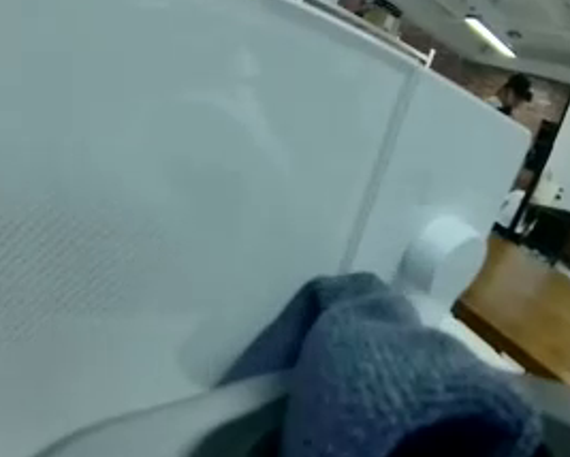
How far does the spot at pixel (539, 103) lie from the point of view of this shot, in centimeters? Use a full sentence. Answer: Looking through the camera, the spot at pixel (539, 103) is about 356.4 centimeters away.
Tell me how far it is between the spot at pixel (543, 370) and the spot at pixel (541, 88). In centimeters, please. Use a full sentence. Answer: As the crow flies, the spot at pixel (543, 370) to the spot at pixel (541, 88) is 518.7 centimeters.
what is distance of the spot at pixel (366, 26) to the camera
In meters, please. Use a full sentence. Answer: The distance between the lens and the spot at pixel (366, 26) is 3.061 meters.
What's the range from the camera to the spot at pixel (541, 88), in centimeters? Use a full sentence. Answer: In this image, the depth of the spot at pixel (541, 88) is roughly 353.6 centimeters.
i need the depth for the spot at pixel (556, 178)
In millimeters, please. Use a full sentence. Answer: From the viewpoint of this photo, the spot at pixel (556, 178) is 1294 millimeters away.
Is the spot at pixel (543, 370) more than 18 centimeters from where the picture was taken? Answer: Yes.
